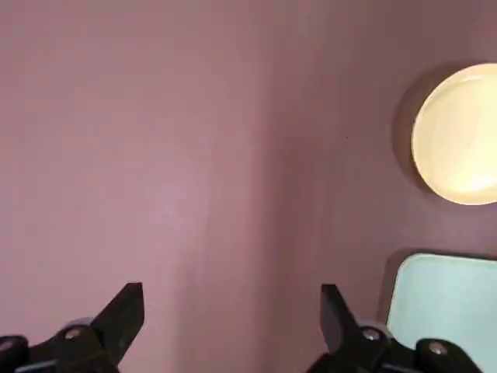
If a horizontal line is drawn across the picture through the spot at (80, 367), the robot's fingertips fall above it.
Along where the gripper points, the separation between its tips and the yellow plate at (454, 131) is 276 millimetres.
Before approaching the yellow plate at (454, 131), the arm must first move 287 millimetres to the right and 99 millimetres up.
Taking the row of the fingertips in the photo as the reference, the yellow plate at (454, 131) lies above it.
